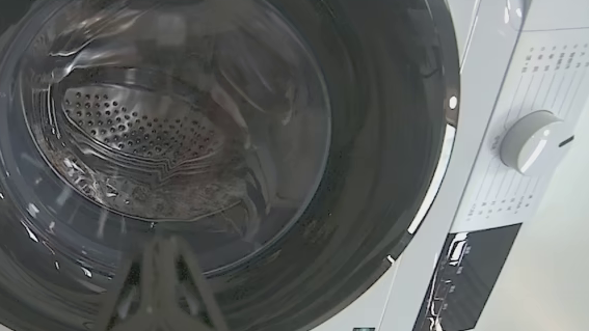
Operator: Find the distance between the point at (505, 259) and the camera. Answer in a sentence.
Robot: The range from the camera to the point at (505, 259) is 57.2 centimetres.
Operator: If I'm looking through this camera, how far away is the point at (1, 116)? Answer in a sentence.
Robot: The distance between the lens and the point at (1, 116) is 39.5 centimetres.
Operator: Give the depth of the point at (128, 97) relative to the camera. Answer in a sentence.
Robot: As far as I can tell, the point at (128, 97) is 43.8 centimetres from the camera.
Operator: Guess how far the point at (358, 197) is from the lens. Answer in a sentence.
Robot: Relative to the camera, the point at (358, 197) sits at a depth of 46.4 centimetres.
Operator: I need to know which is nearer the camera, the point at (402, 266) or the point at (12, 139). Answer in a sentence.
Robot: Of the point at (402, 266) and the point at (12, 139), the one in front from the camera's view is the point at (12, 139).
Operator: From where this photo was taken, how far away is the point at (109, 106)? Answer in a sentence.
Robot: From where the picture was taken, the point at (109, 106) is about 43.9 centimetres away.
